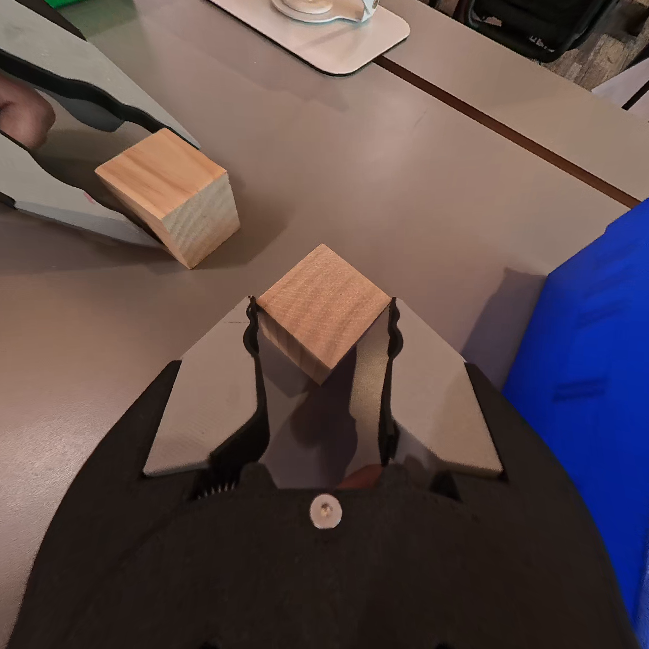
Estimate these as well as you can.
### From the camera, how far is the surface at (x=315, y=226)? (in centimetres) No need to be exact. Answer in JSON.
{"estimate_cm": 22}

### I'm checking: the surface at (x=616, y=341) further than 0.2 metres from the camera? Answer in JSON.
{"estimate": false}

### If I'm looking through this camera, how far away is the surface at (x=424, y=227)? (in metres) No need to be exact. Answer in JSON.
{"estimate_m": 0.23}

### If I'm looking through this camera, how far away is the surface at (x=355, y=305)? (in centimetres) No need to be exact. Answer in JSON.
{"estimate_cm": 14}

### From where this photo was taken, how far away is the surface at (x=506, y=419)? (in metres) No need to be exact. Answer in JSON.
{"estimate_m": 0.07}

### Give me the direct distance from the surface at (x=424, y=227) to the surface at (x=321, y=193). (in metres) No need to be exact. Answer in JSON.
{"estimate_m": 0.09}

